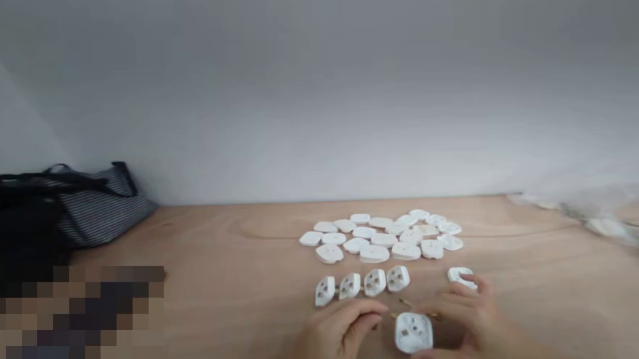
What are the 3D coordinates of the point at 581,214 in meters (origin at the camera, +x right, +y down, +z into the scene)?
(0.604, 0.107, 0.419)

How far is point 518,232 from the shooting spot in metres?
0.39

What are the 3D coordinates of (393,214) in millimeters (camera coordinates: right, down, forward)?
(171, 110, 530)

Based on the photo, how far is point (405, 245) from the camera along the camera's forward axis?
401 millimetres

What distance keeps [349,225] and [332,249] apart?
0.10m

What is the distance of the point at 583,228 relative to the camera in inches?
14.55

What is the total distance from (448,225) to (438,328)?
272mm

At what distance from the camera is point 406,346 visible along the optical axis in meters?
0.22

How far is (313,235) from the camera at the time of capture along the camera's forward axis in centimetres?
49.2

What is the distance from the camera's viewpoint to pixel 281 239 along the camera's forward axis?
0.50m

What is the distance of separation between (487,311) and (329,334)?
15.3cm

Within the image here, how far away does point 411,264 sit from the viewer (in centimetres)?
36.2

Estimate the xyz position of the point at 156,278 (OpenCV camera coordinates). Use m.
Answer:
(-0.258, 0.217, 0.458)

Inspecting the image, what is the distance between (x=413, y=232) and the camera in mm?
443

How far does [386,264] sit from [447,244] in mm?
129

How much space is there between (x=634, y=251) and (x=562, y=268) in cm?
16.8

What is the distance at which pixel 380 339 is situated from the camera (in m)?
0.25
